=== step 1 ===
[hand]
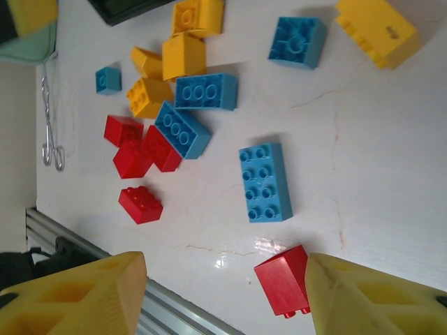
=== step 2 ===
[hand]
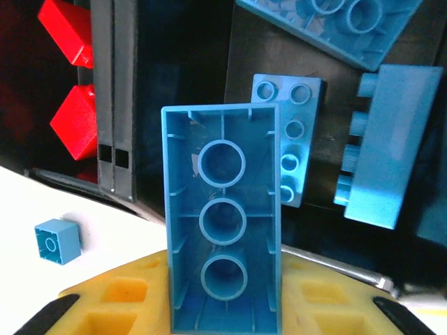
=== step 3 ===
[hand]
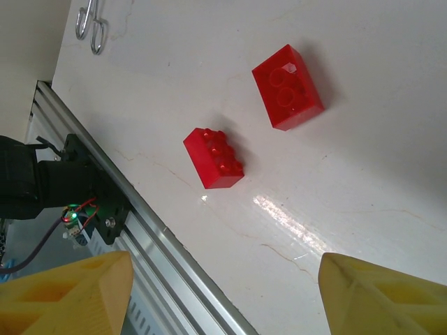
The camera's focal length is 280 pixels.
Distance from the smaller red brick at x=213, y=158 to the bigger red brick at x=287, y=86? 75 mm
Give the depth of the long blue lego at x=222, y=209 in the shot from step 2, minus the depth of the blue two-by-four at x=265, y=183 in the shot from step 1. -139 mm
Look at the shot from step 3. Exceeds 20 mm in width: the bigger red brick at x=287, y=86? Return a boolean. True
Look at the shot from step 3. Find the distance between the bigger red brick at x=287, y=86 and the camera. 184 mm
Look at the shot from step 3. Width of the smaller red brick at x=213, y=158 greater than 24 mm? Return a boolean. True
